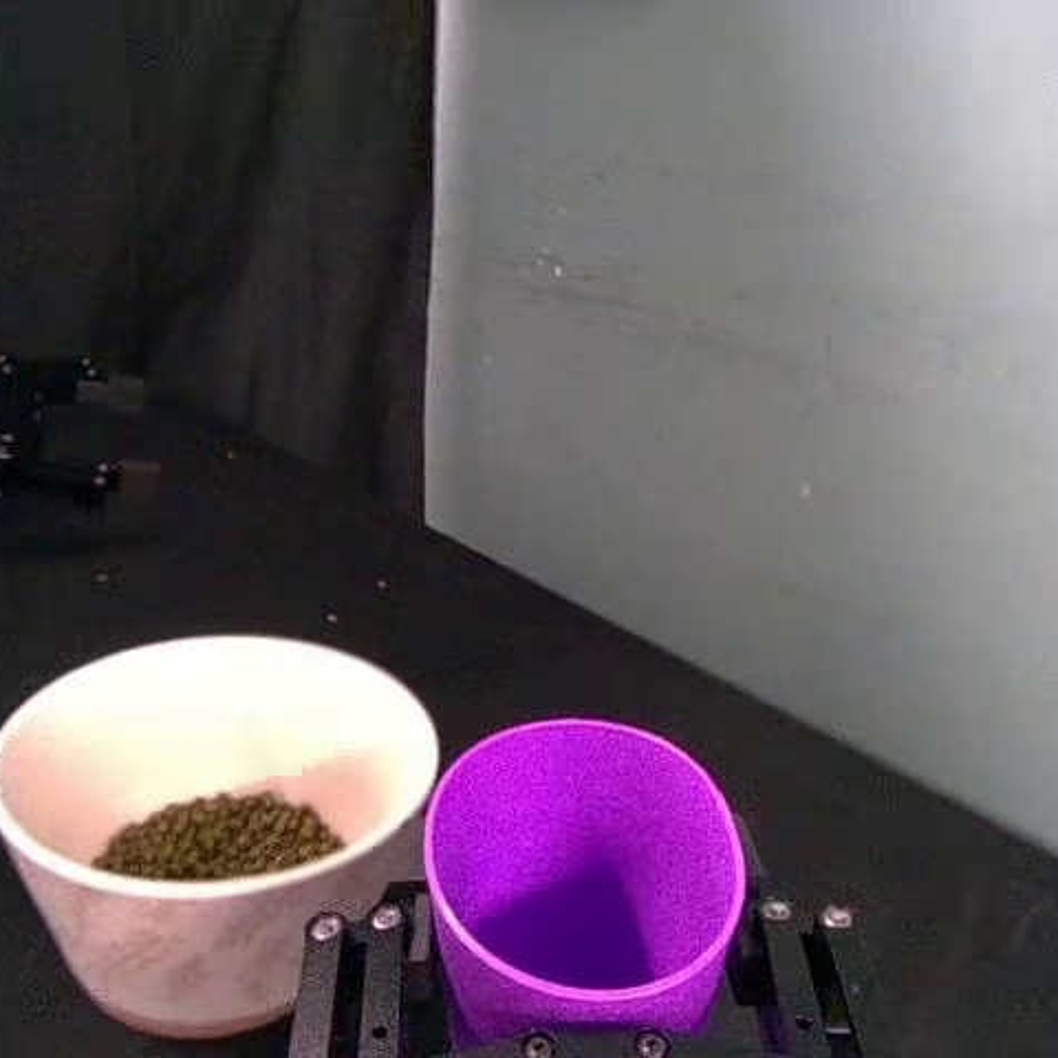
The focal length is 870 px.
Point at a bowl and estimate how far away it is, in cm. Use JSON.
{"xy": [157, 726], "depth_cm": 31.4}
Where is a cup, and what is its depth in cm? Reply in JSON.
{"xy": [585, 854], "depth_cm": 16.3}
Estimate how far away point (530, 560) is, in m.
1.016
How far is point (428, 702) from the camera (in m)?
0.446
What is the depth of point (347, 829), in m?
0.322
